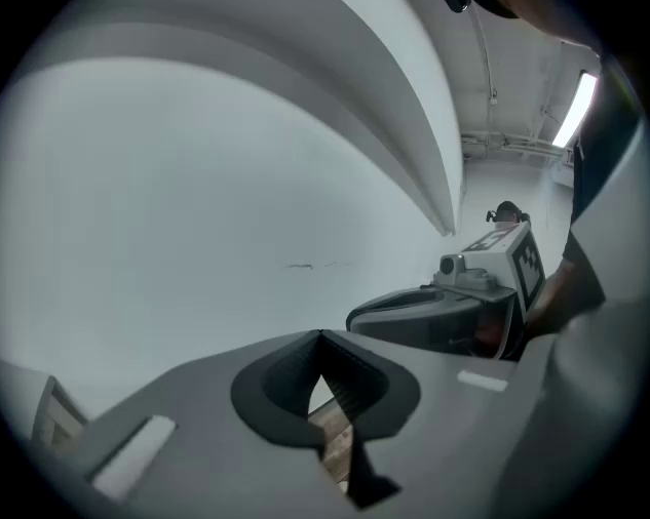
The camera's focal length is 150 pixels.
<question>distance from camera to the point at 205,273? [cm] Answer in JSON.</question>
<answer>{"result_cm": 22.8}</answer>
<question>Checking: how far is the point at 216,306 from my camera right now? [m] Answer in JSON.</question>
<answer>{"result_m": 0.252}</answer>
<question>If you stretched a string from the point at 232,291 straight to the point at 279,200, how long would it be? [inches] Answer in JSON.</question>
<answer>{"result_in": 7.9}</answer>
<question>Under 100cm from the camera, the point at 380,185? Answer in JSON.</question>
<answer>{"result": true}</answer>
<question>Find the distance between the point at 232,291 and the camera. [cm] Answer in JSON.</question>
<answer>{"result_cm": 26.9}</answer>
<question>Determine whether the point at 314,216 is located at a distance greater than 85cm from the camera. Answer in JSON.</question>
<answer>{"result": false}</answer>
